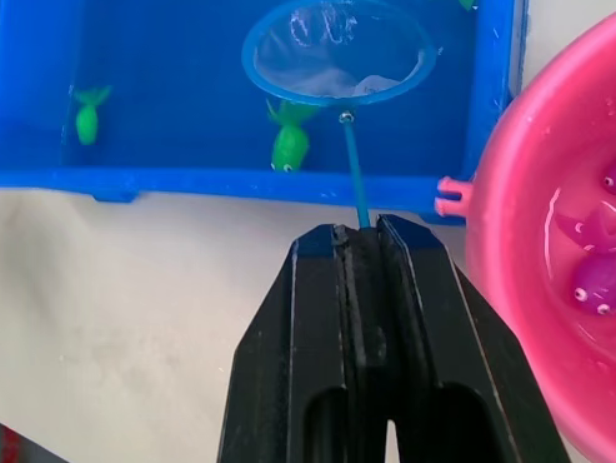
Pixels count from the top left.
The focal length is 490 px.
<question>Which is farther away in this picture, the point at 50,349 or the point at 179,376? Answer in a sentence.</question>
<answer>Comparing the point at 50,349 with the point at 179,376, the object at greater depth is the point at 50,349.</answer>
<question>How far do you reckon the point at 179,376 is from the point at 116,407, in mm? Answer in a sentence.</question>
<answer>The distance separating the point at 179,376 and the point at 116,407 is roughly 60 mm.</answer>
<question>For this image, determine the depth of the point at 99,396. Measure in mm. Answer in a sentence.</question>
<answer>The camera is separated from the point at 99,396 by 330 mm.</answer>
